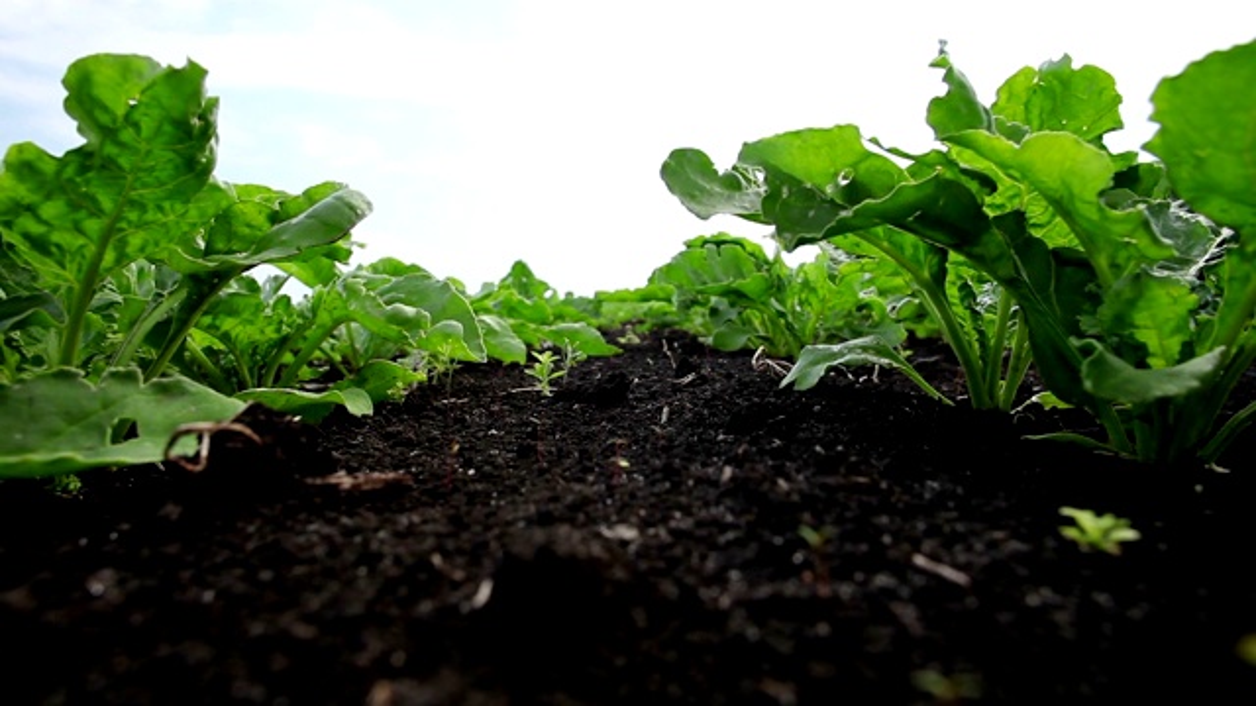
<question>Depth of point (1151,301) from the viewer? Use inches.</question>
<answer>The depth is 15.9 in.</answer>
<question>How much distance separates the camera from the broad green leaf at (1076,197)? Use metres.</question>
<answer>0.418 m or so.</answer>
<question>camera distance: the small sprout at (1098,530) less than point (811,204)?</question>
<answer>Yes.</answer>
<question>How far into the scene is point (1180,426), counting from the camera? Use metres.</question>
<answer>0.433 m.</answer>
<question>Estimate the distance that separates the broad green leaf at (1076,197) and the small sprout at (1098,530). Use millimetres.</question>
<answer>Roughly 169 mm in a straight line.</answer>
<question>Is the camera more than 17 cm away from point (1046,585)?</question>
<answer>Yes.</answer>
